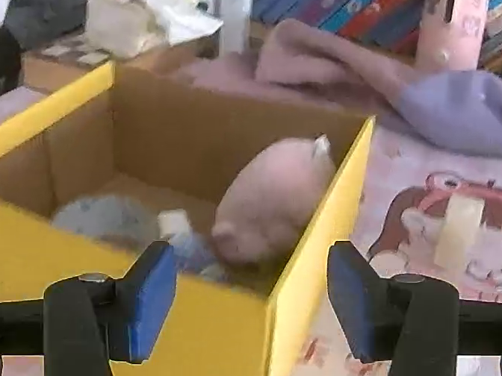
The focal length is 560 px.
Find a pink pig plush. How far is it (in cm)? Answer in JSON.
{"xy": [268, 205], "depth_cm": 38.6}
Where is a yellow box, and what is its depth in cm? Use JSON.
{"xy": [160, 141], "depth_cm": 49.3}
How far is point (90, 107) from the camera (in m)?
0.47
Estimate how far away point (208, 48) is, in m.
0.84
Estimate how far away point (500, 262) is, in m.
0.44
